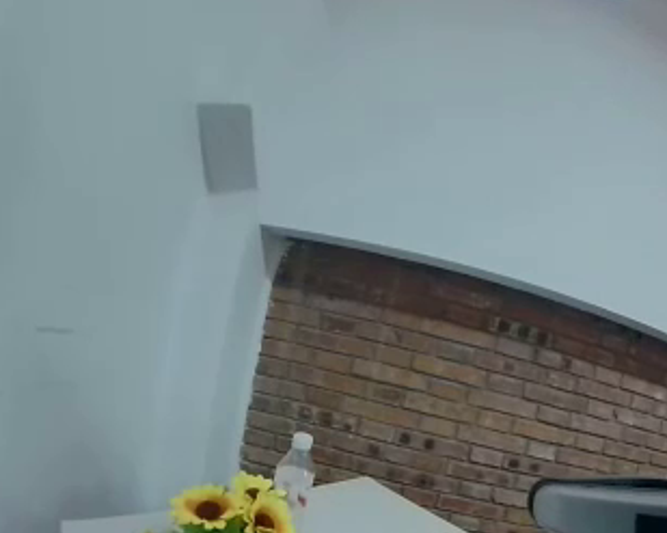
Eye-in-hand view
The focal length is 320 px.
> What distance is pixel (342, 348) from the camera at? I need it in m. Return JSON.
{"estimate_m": 0.965}
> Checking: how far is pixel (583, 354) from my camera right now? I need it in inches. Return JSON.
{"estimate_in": 34.0}
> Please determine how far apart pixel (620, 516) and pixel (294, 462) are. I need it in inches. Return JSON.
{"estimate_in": 18.3}
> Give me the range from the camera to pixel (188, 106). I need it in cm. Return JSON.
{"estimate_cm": 77.2}
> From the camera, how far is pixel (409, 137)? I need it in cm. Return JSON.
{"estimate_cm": 92.7}
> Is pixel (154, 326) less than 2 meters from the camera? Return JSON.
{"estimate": true}
